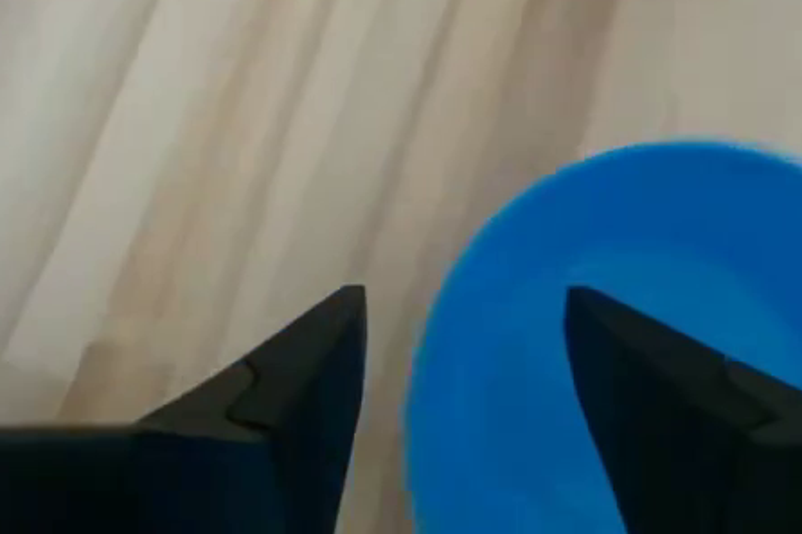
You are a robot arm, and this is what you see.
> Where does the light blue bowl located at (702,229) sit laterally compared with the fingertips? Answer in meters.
Right by 0.067 m.
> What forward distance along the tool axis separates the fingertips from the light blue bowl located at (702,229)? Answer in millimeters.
Around 50 mm.
